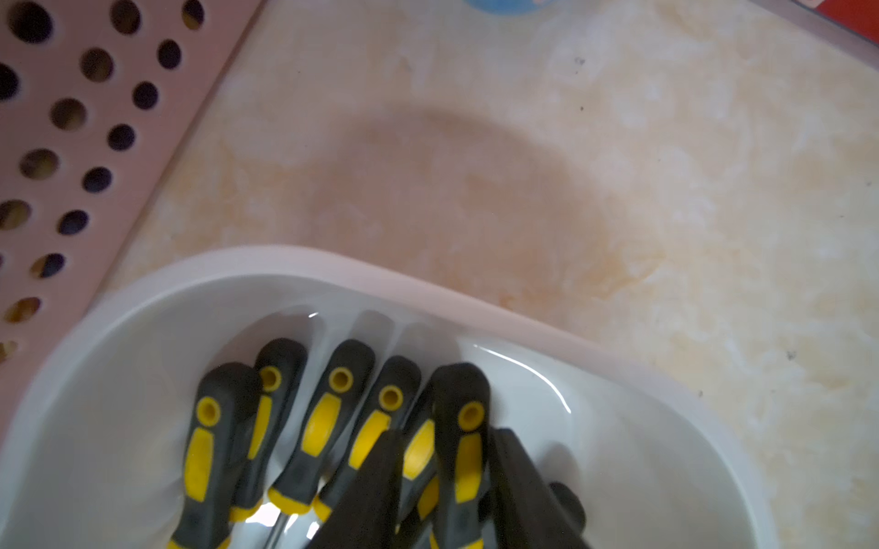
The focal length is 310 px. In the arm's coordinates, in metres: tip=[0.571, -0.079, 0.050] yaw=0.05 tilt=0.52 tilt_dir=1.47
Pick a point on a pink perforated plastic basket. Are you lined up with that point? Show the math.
Pink perforated plastic basket: at (94, 142)
Where the gripper would land: (444, 445)
Gap right in the picture ≈ -0.105 m
Gap up in the picture ≈ 0.087 m
Picture right, in the arm's axes = (cos(yaw), sin(yaw)) = (cos(0.05), sin(0.05)) = (0.999, 0.050)
Picture up, in the arm's axes = (-sin(yaw), cos(yaw)) = (-0.050, 0.999)
Move = gap right × picture right + gap up × picture up = -0.105 × (0.999, 0.050) + 0.087 × (-0.050, 0.999) = (-0.109, 0.082) m
Goal = tip + move = (0.571, -0.079) + (-0.109, 0.082) = (0.462, 0.003) m
Length of the move = √((-0.109)² + 0.082²) = 0.136 m
Lined up (within 0.02 m)? 0.136 ≥ 0.02, so no
